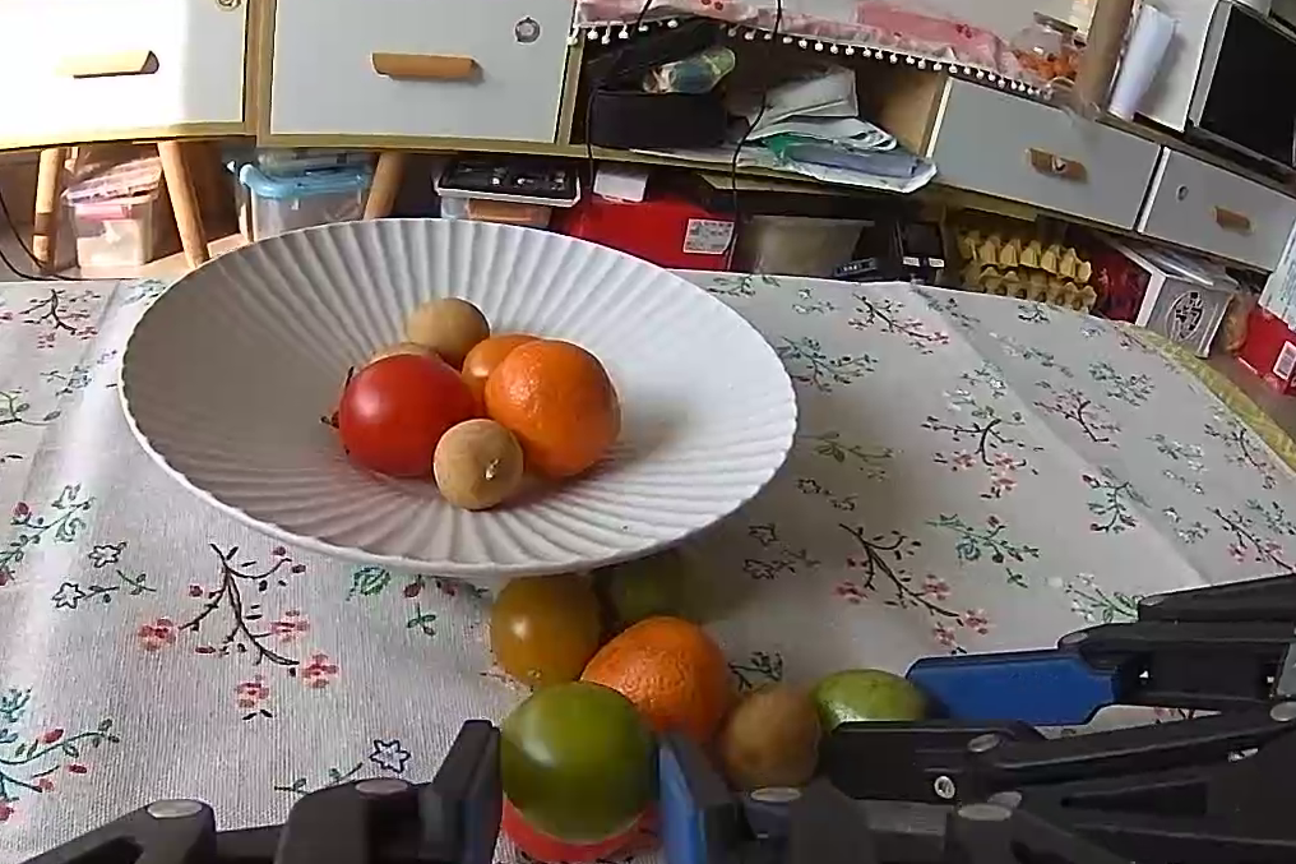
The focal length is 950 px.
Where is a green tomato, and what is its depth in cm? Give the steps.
Position in the image: (577, 758)
Opposite edges: (579, 682), (579, 845)
Size in pixels = 845 - 682 = 163 px
Physical size ≈ 2.6 cm
Distance from the camera = focal length * physical size / size in pixels = 950 * 2.6 / 163 = 15.2 cm
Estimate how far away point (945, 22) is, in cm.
118.0
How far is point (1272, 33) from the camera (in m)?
1.124
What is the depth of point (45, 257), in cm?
109.0
